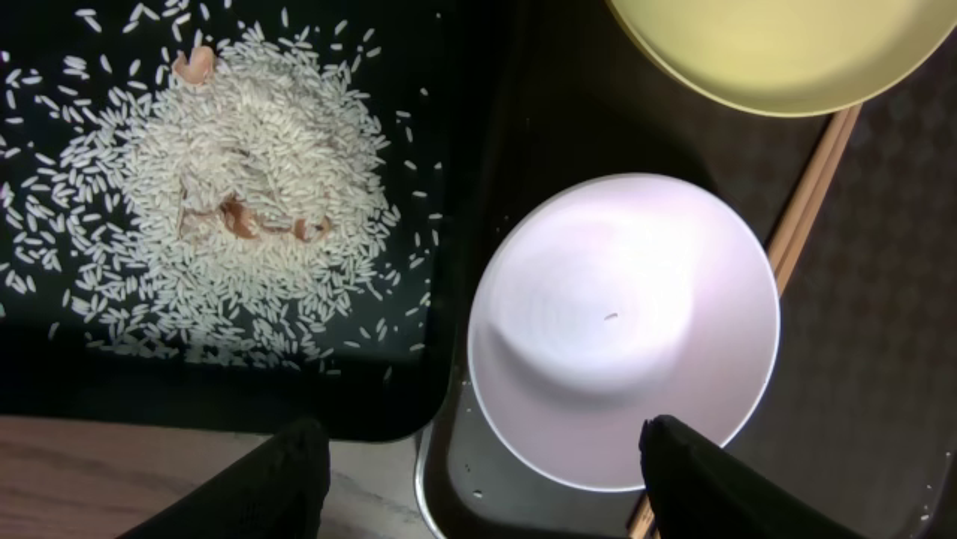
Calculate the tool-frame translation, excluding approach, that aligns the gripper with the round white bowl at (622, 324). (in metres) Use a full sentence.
To center the round white bowl at (622, 324) on the tool axis, the gripper moves 0.065 m right and 0.048 m down.
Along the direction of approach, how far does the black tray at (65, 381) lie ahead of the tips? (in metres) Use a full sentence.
The fingertips would draw even with the black tray at (65, 381) after a forward move of 0.075 m.
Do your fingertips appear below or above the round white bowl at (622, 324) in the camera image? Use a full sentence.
In the camera image, the fingertips are below the round white bowl at (622, 324).
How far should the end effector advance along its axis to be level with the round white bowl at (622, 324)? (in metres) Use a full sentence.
The along-axis distance from the fingertips to the round white bowl at (622, 324) works out to 0.119 m.
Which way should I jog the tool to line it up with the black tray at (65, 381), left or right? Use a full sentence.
To reach the black tray at (65, 381), the hand has to go left.
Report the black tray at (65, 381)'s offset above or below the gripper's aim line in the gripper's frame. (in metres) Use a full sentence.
The up/down move of the end effector in its own frame that lines it up with the black tray at (65, 381) is 0.047 m down.
